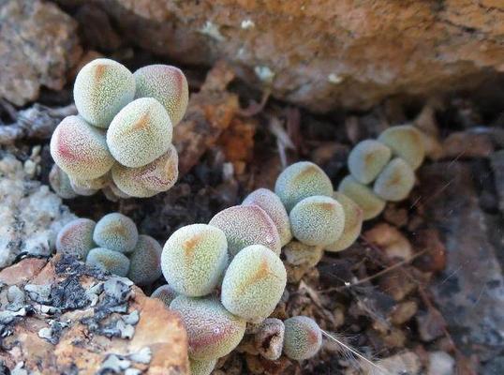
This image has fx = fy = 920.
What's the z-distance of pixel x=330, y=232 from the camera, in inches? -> about 5.7 in
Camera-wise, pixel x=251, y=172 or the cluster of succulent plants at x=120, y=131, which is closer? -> the cluster of succulent plants at x=120, y=131
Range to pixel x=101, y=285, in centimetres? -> about 13.1 cm
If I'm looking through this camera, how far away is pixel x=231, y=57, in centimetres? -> about 17.2 cm
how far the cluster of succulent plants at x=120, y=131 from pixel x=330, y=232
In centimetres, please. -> about 3.7 cm
